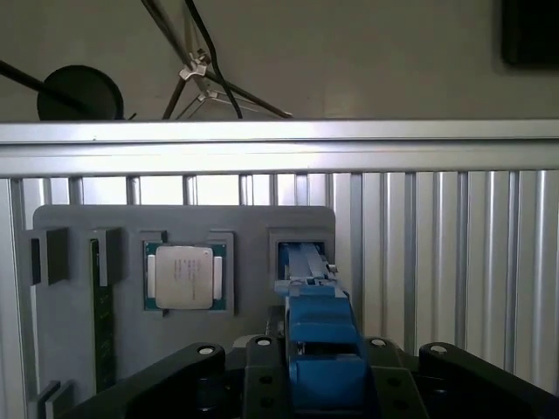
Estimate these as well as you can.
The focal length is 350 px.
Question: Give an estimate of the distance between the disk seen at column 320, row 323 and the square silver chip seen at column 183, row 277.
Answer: Between the disk seen at column 320, row 323 and the square silver chip seen at column 183, row 277, the distance is 13.7 cm.

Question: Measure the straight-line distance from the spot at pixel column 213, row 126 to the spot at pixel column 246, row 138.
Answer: Straight-line distance, the spot at pixel column 213, row 126 to the spot at pixel column 246, row 138: 2.5 cm.

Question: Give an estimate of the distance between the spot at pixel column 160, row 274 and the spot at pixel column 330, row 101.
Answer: Going straight from the spot at pixel column 160, row 274 to the spot at pixel column 330, row 101 covers 95.2 cm.

